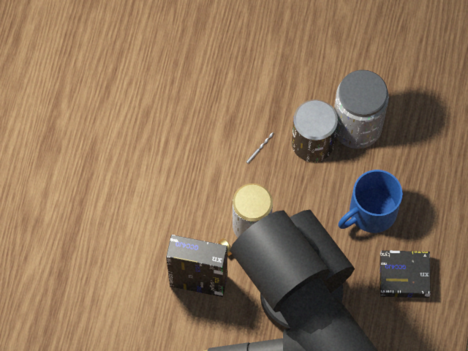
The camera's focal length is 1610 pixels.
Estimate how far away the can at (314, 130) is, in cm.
270.8
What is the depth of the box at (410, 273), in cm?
269.4
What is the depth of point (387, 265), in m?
2.687
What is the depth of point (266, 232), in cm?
238.3
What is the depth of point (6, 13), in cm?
288.4
